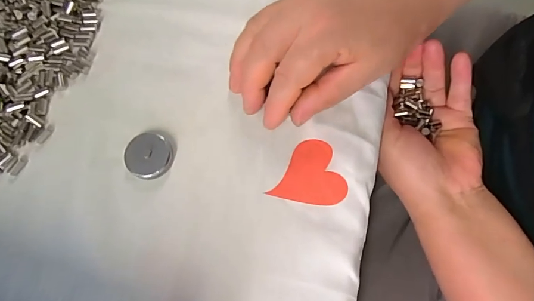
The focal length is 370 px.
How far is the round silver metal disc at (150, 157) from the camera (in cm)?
23.4
